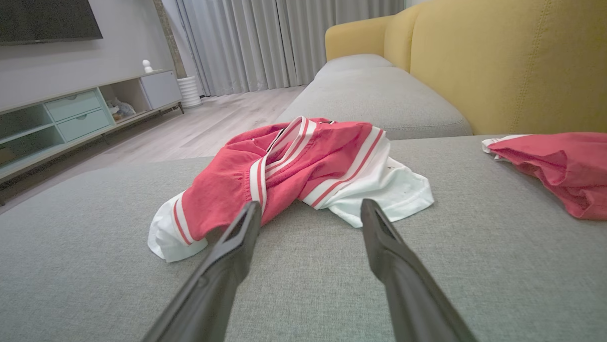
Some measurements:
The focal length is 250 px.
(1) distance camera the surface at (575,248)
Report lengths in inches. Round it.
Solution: 7 in.
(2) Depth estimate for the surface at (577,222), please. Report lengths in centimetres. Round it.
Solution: 20 cm.
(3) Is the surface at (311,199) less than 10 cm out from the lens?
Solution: No.
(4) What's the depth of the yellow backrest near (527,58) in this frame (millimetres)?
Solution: 470 mm.
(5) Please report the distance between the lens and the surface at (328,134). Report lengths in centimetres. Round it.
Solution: 27 cm.
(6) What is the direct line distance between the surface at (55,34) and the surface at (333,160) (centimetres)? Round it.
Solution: 286 cm.
